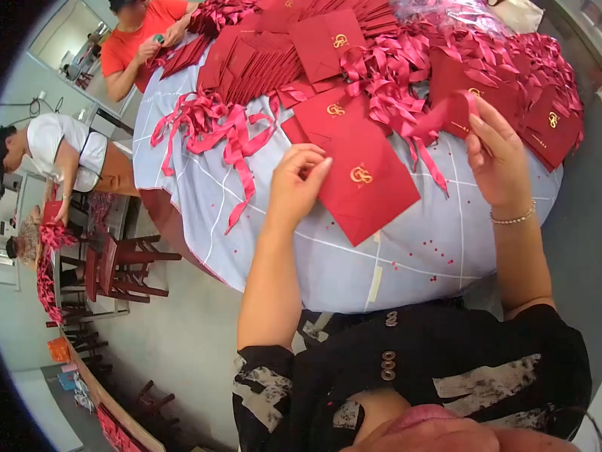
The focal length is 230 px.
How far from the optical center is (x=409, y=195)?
343 mm

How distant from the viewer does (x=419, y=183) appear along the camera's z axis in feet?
1.140

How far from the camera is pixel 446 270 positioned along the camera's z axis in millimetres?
319

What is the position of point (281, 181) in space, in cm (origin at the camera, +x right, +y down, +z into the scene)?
(-2.7, -6.1, 31.6)

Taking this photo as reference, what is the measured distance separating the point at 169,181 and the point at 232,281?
0.906 feet

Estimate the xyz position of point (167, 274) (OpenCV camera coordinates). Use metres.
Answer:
(-0.961, 0.334, 1.431)

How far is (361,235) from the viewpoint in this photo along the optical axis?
14.09 inches

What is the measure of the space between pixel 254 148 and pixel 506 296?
0.510 m

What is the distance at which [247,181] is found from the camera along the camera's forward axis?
419 mm

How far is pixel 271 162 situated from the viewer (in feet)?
1.375

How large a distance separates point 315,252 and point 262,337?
15.8 cm

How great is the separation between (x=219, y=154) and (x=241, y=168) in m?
0.076

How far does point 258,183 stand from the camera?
41.5 centimetres

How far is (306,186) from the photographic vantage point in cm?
31.1

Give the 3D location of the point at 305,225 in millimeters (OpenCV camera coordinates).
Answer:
(7, -1, 383)

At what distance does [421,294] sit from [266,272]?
24.4 cm

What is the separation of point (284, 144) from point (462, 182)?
33.8cm

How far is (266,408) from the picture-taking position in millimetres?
205
